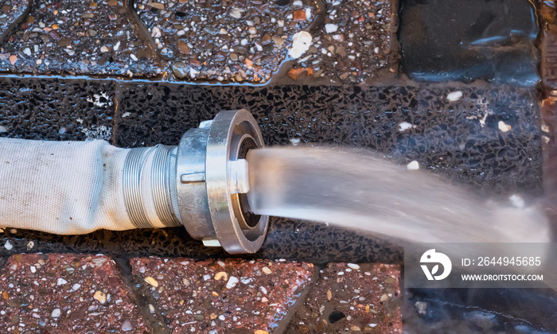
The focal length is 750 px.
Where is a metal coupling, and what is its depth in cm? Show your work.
Position in the image: (199, 184)
Opposite edges: (122, 186), (248, 181)
Size in the image = sqrt((248 - 122)^2 + (186 - 181)^2) = 126 px
Actual size: about 8.6 cm
Distance = focal length * actual size / size in the image = 750 * 8.6 / 126 = 51.2 cm
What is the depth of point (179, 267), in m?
0.571
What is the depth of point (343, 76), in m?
0.600
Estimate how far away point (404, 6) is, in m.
0.612
